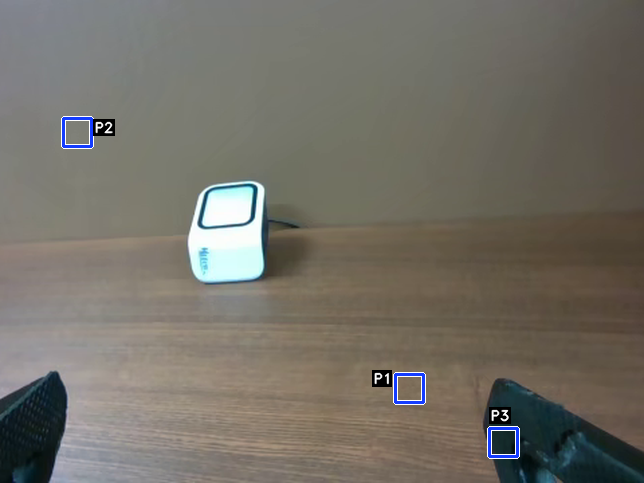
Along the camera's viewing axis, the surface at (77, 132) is 605 millimetres out.
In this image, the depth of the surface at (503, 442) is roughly 92 millimetres.
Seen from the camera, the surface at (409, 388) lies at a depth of 346 millimetres.
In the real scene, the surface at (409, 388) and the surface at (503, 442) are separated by 266 millimetres, point to point.
